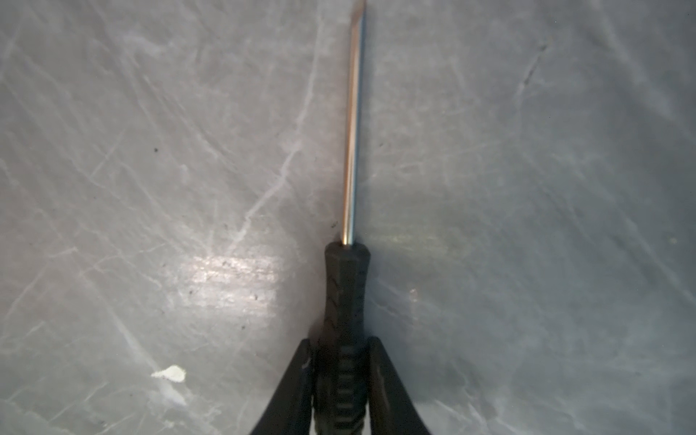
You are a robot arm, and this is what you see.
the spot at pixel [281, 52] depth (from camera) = 7.9 centimetres.
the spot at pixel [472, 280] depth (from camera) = 9.0 centimetres.
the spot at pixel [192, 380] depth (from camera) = 9.9 centimetres.
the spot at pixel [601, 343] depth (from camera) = 9.3 centimetres.
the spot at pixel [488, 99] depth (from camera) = 8.0 centimetres.
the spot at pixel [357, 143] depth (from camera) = 8.2 centimetres.
